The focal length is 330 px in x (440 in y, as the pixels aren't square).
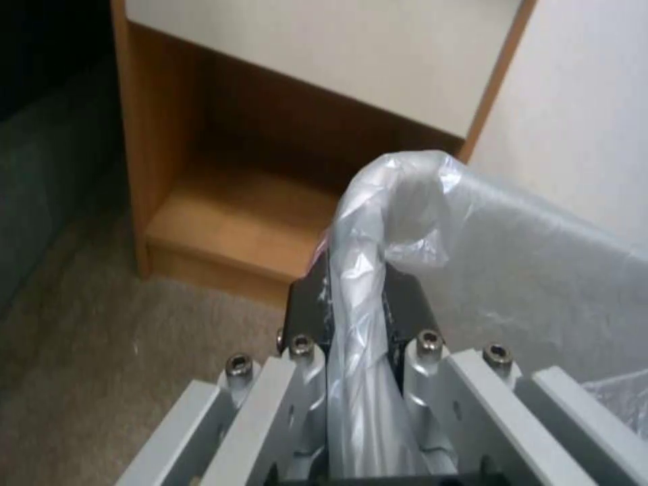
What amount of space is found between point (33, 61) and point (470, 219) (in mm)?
500

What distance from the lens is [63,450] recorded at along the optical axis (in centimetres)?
35.6

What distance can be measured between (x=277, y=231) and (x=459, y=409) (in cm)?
48.5

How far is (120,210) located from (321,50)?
42.3cm

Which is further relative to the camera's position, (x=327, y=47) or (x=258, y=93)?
(x=258, y=93)

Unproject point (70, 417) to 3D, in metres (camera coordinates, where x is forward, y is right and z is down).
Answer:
(0.374, -0.289, 0.148)

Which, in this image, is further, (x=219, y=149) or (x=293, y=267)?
(x=219, y=149)

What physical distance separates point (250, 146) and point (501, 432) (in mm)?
674

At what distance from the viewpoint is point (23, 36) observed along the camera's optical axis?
1.210 feet

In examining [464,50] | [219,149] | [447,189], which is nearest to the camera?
[447,189]

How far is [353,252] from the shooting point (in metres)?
0.125

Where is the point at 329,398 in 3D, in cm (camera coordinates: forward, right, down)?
(10.1, 0.2, 3.5)

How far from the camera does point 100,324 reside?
17.40 inches

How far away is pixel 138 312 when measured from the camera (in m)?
0.465

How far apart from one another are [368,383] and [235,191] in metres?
0.526

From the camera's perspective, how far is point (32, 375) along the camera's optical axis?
385 millimetres

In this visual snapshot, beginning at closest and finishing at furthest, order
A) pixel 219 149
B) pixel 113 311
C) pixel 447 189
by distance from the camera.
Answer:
pixel 447 189, pixel 113 311, pixel 219 149

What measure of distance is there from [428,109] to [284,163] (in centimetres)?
37.7

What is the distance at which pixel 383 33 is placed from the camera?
0.330 m

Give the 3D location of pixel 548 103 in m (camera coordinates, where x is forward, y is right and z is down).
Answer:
(0.668, 0.463, -0.219)

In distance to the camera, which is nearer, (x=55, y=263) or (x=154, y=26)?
(x=154, y=26)

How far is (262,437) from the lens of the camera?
0.070m

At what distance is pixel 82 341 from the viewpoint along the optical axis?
0.423 m
